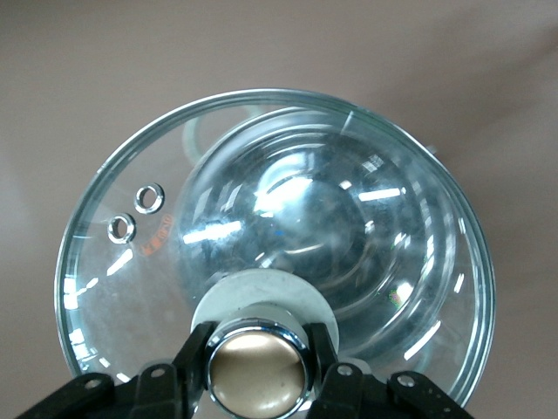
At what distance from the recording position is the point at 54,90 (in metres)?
0.42

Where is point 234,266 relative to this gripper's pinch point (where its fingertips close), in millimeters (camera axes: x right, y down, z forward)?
(-19, -29, 47)

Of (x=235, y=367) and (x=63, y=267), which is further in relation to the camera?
(x=63, y=267)

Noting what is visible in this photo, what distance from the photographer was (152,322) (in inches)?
7.69

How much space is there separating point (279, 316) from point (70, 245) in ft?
0.41

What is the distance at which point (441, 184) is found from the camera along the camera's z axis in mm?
183

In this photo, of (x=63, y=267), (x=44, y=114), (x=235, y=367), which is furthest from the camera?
(x=44, y=114)

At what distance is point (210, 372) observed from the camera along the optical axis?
13.4 centimetres

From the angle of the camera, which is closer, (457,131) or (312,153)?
(312,153)

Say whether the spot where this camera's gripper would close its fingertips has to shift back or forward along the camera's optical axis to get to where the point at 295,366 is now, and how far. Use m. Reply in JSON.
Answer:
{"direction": "back", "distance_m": 0.032}

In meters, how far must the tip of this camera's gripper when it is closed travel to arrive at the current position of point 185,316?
0.06

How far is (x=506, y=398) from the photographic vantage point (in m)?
0.42

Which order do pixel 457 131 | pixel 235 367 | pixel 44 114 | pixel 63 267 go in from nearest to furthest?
pixel 235 367, pixel 63 267, pixel 457 131, pixel 44 114

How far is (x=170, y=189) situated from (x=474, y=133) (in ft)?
1.17

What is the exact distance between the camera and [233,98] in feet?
0.57

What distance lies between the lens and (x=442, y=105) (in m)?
0.39

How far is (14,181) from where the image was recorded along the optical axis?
1.427 feet

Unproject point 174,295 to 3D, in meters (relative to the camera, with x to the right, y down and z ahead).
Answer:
(-0.062, 0.048, 0.197)

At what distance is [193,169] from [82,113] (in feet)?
1.05

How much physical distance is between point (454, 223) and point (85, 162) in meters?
0.42

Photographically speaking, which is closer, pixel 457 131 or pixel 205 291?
pixel 205 291

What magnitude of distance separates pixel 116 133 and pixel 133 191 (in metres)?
0.28

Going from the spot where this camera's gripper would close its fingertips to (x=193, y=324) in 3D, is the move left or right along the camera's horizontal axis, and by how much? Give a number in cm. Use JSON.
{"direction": "left", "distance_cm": 3.1}

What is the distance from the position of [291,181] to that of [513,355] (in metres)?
0.39

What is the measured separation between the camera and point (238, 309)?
0.506ft

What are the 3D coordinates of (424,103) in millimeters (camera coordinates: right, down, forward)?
(164, -126, 386)

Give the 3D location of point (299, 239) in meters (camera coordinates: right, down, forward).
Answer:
(0.013, 0.020, 0.254)
